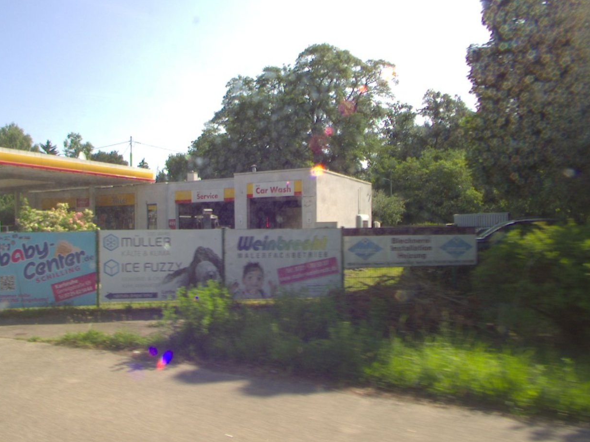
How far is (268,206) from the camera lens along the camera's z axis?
29767 mm

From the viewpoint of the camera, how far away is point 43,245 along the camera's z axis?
8642mm

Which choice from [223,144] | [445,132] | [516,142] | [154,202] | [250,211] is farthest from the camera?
[445,132]

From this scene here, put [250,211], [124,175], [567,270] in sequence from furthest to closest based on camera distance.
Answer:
[124,175] → [250,211] → [567,270]

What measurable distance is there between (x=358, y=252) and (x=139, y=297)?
457 centimetres

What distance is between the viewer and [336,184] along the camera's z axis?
95.4 ft

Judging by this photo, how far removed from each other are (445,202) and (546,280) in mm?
60497

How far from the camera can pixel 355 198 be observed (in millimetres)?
32583

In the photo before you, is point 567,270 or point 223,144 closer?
point 567,270

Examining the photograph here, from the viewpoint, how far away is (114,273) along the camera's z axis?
352 inches

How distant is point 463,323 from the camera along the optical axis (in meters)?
5.89

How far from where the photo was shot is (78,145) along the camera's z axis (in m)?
48.6

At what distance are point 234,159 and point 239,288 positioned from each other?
52.1 metres

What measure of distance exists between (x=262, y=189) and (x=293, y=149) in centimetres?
2174

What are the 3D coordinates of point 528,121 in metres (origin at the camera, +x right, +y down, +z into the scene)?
(5.52, -2.30, 12.19)

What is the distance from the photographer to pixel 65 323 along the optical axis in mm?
7676

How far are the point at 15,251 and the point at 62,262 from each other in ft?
3.00

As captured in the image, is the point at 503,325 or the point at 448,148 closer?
the point at 503,325

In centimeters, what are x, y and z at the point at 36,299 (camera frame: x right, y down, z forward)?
(-499, 146, 859)

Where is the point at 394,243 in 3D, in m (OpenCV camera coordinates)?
(2.03, 0.46, 10.21)

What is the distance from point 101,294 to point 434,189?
58917mm

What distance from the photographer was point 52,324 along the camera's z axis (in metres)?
7.63

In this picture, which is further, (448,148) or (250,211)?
(448,148)
